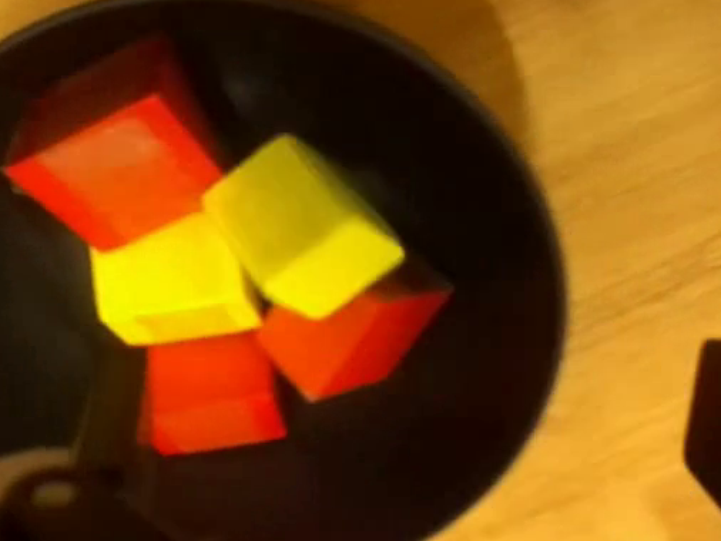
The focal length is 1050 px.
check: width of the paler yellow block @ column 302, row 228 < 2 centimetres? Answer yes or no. No
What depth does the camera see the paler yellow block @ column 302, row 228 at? 25.5 centimetres
